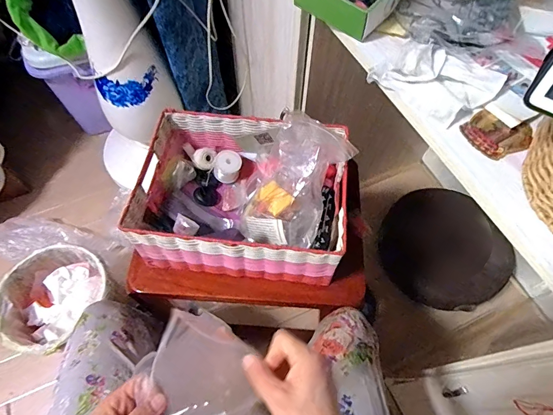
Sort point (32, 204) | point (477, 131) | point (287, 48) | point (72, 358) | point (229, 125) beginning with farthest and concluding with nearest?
point (32, 204) > point (287, 48) > point (229, 125) > point (72, 358) > point (477, 131)

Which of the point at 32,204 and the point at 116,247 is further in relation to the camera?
the point at 32,204

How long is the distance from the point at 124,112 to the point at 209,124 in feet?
1.624

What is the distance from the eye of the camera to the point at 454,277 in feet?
3.425

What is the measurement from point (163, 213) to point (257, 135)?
231 millimetres

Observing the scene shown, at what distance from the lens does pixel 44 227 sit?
1193 mm

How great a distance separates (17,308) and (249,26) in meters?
0.924

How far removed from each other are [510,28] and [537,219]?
11.14 inches

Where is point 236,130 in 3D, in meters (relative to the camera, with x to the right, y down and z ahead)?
(-0.078, -0.149, 0.692)

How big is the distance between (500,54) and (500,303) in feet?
3.029

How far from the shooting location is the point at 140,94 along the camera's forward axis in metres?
1.002

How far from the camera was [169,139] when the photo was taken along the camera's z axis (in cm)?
68.9

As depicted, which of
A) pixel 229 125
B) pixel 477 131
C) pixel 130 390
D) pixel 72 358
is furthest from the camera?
pixel 229 125

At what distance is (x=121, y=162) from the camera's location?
142.7cm

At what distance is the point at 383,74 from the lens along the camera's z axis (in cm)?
46.1

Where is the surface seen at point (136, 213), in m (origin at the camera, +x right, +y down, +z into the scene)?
(-0.234, 0.009, 0.597)

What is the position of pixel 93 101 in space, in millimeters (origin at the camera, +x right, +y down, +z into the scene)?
(-666, -386, 1301)

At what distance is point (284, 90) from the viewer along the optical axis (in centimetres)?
85.8

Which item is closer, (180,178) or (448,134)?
(448,134)

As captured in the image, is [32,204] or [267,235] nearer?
[267,235]

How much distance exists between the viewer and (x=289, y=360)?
327 mm

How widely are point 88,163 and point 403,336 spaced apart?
129.8cm

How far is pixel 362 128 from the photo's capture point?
1.008 m
